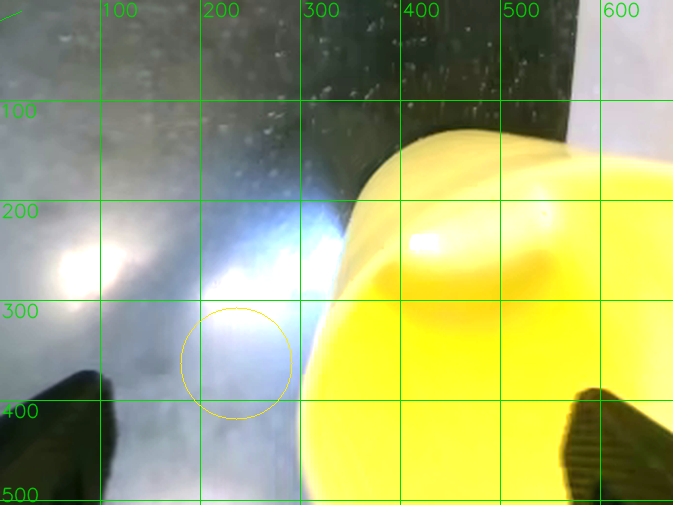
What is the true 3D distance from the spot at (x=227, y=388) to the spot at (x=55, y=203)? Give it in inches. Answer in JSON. {"estimate_in": 2.8}
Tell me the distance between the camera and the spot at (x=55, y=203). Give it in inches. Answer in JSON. {"estimate_in": 6.6}
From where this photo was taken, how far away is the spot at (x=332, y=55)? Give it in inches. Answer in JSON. {"estimate_in": 6.3}
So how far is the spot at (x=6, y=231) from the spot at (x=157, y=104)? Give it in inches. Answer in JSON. {"estimate_in": 2.2}
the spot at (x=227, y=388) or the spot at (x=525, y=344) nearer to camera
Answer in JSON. {"estimate": "spot at (x=525, y=344)"}
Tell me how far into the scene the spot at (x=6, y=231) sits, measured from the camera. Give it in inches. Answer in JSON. {"estimate_in": 6.6}
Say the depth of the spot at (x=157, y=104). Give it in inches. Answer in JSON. {"estimate_in": 6.3}
